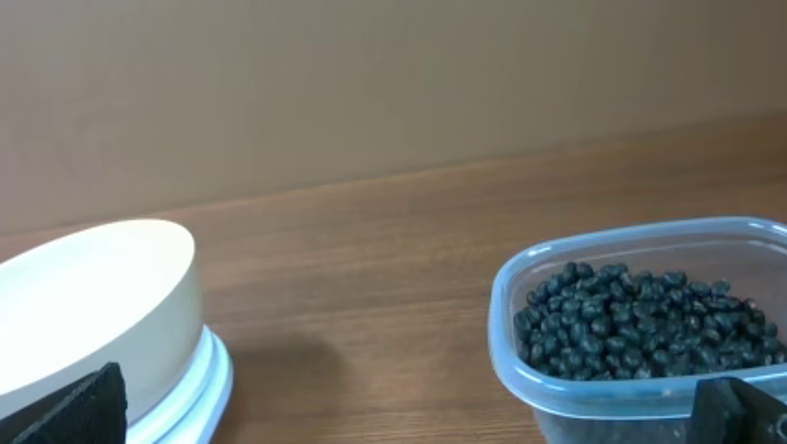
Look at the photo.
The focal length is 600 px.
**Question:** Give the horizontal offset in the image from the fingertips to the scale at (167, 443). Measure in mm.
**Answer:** My estimate is 136 mm to the left.

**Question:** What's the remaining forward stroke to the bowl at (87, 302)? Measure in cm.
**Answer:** 26.1 cm.

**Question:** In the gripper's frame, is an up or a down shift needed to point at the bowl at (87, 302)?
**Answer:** For pointing at the bowl at (87, 302), the required vertical shift in gripper coordinates is down.

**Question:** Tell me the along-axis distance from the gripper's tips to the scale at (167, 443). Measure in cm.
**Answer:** About 16.2 cm.

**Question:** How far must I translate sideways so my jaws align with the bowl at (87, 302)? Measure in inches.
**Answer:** Roughly 8.9 in to the left for the bowl at (87, 302).

